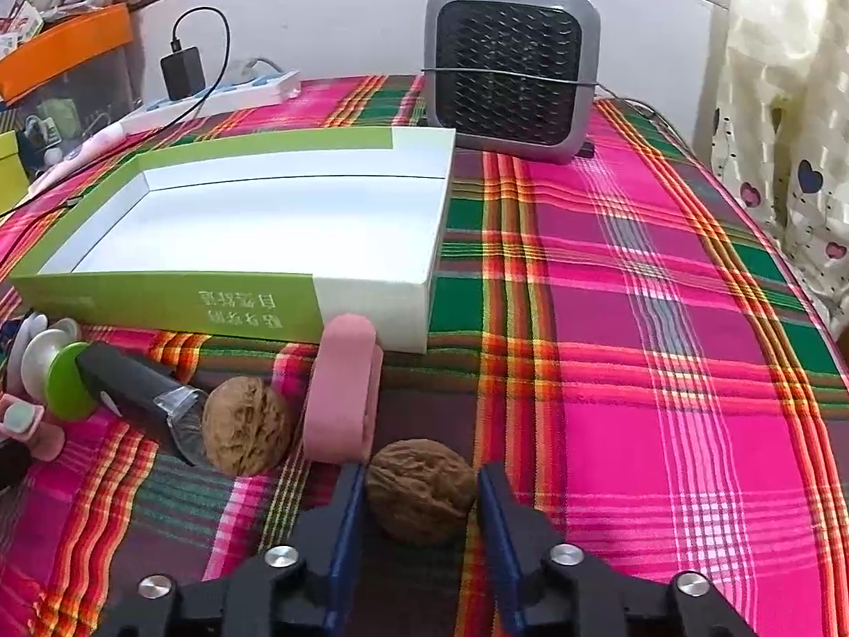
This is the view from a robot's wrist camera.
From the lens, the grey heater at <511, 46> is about 209 millimeters away.
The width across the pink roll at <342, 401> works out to 21 millimeters.
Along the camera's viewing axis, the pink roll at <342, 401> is 124 millimeters out.
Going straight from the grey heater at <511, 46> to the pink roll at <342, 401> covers 242 millimeters.
